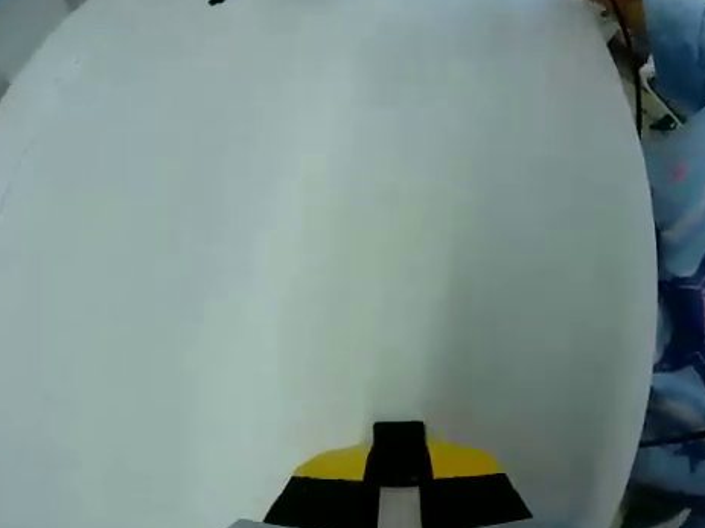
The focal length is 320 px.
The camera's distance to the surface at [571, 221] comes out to thirteen centimetres.
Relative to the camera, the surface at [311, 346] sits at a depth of twelve centimetres.
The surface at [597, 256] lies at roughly twelve centimetres from the camera.
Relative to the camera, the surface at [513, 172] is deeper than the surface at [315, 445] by three centimetres.
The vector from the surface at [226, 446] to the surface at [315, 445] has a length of four centimetres.
